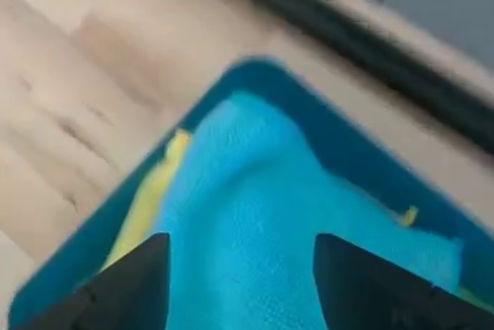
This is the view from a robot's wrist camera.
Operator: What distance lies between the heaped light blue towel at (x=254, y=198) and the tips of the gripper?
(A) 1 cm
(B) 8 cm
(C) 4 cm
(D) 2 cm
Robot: B
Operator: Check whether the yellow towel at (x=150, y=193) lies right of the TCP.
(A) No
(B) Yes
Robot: A
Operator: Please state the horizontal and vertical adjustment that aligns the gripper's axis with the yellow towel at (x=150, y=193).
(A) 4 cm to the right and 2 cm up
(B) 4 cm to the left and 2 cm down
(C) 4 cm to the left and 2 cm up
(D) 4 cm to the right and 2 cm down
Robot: B
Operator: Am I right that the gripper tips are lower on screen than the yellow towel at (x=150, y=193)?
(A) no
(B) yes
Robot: B
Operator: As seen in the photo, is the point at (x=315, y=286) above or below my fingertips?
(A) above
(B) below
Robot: B
